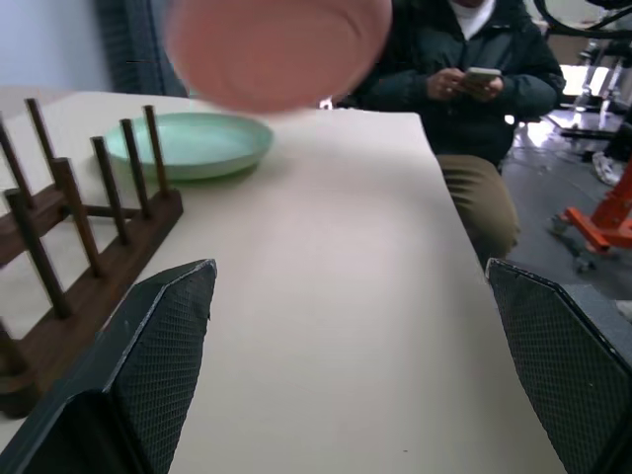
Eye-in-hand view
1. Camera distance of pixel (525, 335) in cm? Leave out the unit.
8.4
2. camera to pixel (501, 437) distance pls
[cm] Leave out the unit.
18.9
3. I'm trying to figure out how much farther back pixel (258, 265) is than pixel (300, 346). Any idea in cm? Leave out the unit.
6.7
